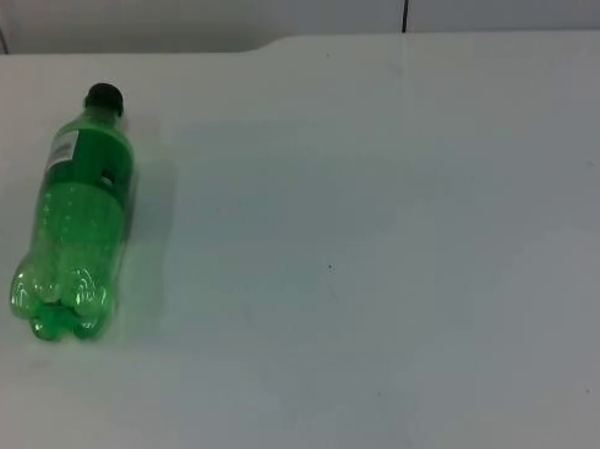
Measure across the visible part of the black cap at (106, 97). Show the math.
Actual span ~ 2.9 cm
Edges: (88, 92), (123, 102)
Apparent span = sqrt((123 - 88)**2 + (102 - 92)**2) = 36 px
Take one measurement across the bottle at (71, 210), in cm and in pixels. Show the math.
Actual span ~ 6.1 cm
Edges: (36, 205), (127, 220)
Apparent span = sqrt((127 - 36)**2 + (220 - 205)**2) = 92 px
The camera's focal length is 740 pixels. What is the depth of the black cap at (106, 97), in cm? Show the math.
Depth = focal length * actual span / apparent span = 740 * 2.9 / 36 = 59.6 cm
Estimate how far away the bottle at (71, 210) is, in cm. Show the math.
Depth = focal length * actual span / apparent span = 740 * 6.1 / 92 = 49.1 cm
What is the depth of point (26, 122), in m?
0.651
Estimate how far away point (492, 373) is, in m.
0.466
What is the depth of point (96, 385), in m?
0.471
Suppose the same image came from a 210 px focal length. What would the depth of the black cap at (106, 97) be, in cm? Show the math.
Depth = focal length * actual span / apparent span = 210 * 2.9 / 36 = 16.9 cm
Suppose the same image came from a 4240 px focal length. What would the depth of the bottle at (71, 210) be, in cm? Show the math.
Depth = focal length * actual span / apparent span = 4240 * 6.1 / 92 = 281.1 cm
